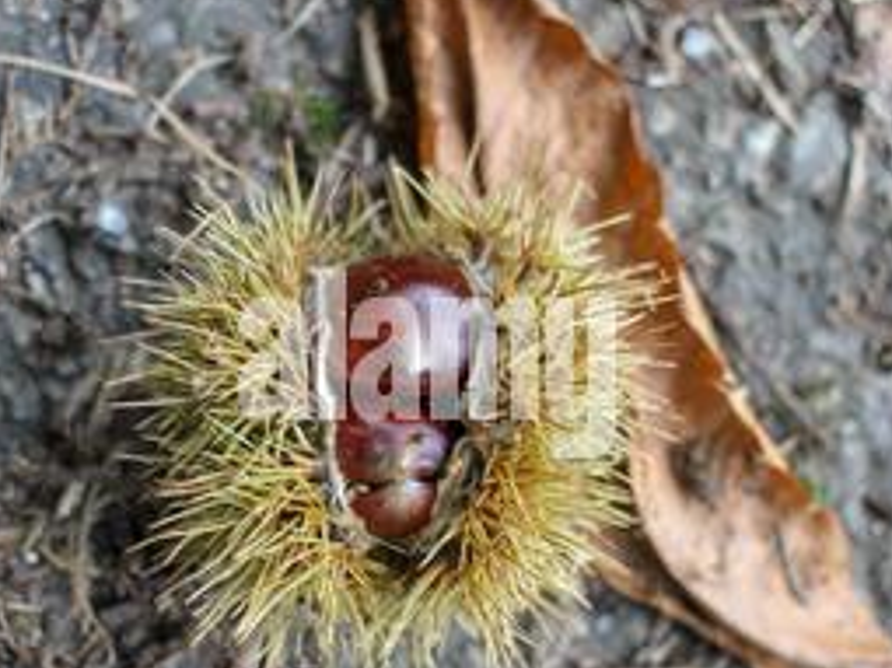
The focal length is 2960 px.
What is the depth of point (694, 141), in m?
0.464
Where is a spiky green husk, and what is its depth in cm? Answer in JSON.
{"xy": [278, 459], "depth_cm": 39.0}
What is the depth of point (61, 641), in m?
0.447
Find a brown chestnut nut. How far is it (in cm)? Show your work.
Location: (407, 337)
Edge pixels: (404, 417), (411, 253)
Size in the image = sqrt((411 - 404)**2 + (417 - 253)**2) = 164 px
Actual size ~ 2.2 cm
Distance = focal length * actual size / size in the image = 2960 * 2.2 / 164 = 39.7 cm
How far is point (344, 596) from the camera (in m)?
0.398
